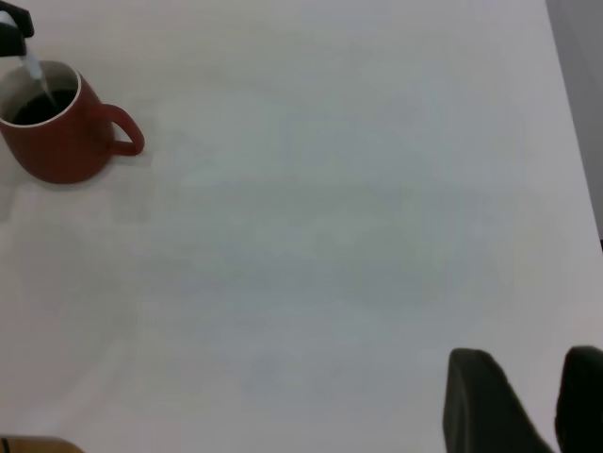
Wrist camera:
[request] If I'm looking through this camera, how far away is the spot at (282,302)? (in inches)
[reply] 20.1 inches or so.
[request] How far away from the viewer does the spot at (31,276) sit? (in inches)
[reply] About 20.7 inches.
[request] Estimate how far from the lens the spot at (83,344) is. (in inches)
[reply] It's about 19.4 inches away.
